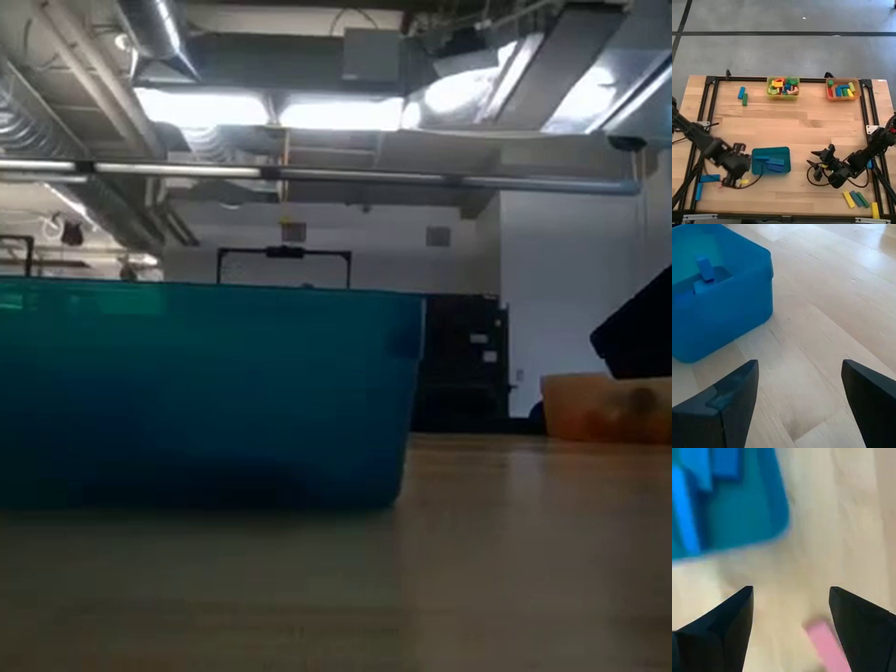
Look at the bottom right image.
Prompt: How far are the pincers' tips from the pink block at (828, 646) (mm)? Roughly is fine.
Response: 151

